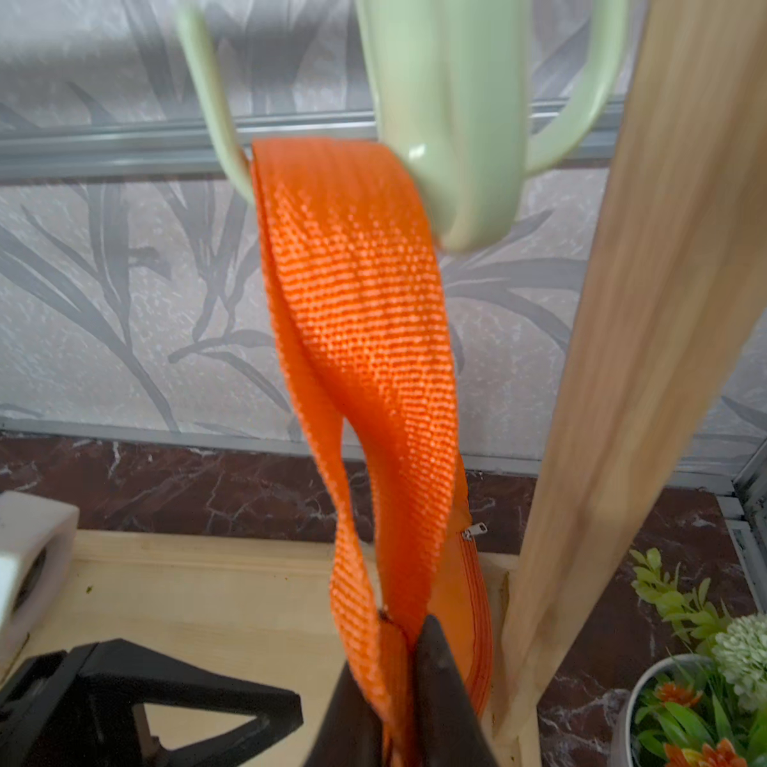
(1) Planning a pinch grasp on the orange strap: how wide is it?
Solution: 2.4 cm
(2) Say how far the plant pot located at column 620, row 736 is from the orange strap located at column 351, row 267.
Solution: 37.2 cm
